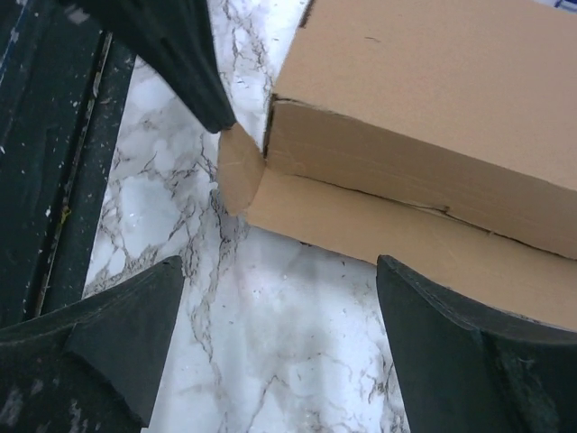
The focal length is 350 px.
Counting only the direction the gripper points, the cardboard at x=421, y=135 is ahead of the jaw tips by 2.9in.
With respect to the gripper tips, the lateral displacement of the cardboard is 3.0in to the right.
